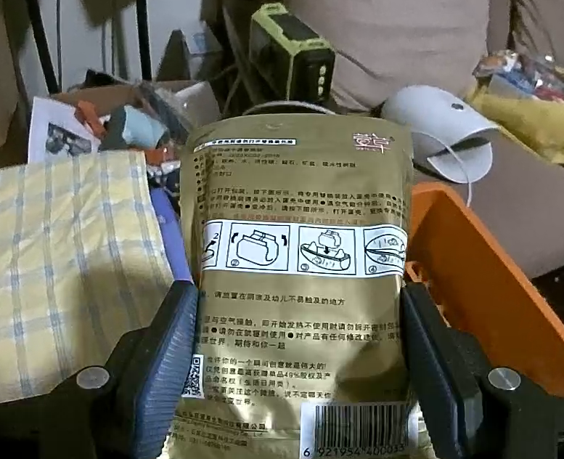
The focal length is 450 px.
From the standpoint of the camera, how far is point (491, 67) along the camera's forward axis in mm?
886

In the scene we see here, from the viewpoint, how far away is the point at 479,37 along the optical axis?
0.92 meters

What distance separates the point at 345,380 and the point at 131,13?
1121mm

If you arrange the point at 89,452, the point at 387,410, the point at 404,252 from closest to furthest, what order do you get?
the point at 89,452 → the point at 387,410 → the point at 404,252

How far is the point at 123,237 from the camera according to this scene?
33.4cm

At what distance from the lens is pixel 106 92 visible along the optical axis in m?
0.76

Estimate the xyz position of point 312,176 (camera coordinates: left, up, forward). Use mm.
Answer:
(-9, 16, 139)

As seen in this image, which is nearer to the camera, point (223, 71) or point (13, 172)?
point (13, 172)

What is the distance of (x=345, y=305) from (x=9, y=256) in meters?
0.31

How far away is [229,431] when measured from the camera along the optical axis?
4.17 inches

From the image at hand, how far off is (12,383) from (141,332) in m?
0.22

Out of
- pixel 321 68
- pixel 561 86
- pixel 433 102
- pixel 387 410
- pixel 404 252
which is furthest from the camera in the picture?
pixel 561 86

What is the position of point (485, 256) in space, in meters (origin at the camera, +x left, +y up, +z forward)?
(-0.190, -0.029, 0.391)

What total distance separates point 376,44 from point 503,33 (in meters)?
0.48

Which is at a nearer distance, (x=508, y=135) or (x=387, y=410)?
(x=387, y=410)

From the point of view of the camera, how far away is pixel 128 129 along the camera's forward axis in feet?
2.29

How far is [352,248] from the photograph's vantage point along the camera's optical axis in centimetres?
12.5

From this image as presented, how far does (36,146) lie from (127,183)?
35.6 cm

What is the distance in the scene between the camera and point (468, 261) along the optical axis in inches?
16.33

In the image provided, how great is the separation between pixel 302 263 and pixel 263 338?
24mm

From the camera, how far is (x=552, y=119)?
30.82 inches

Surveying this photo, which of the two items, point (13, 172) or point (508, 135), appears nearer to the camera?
point (13, 172)

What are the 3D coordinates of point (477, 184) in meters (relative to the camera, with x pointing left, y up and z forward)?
(-0.337, 0.073, 0.720)
